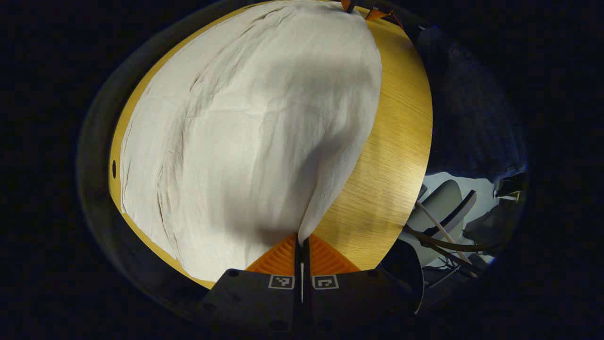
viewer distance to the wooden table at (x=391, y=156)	0.128 metres
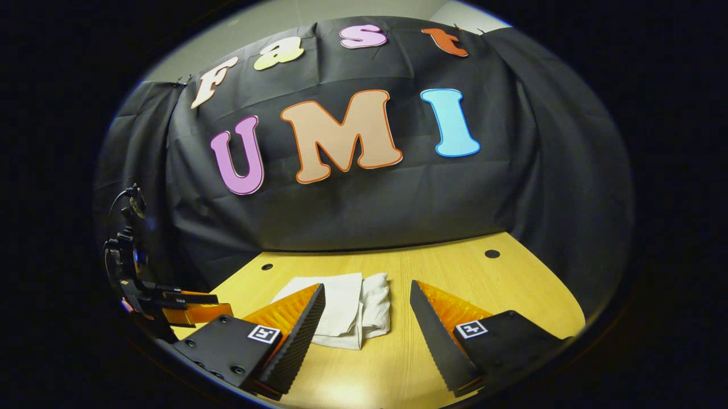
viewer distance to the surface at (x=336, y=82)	0.498 metres
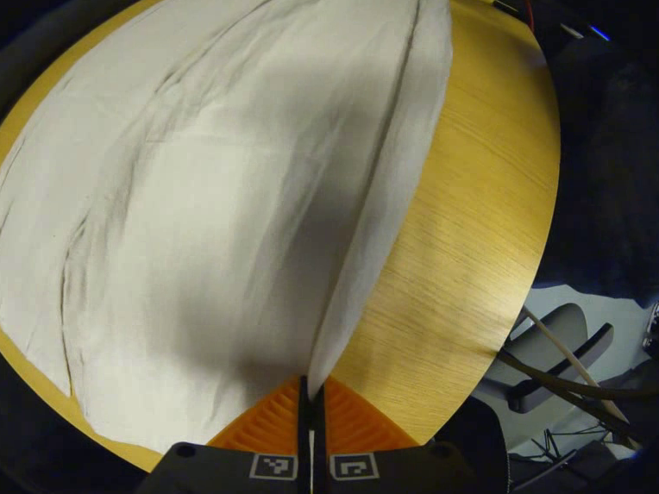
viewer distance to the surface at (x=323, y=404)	0.105 metres
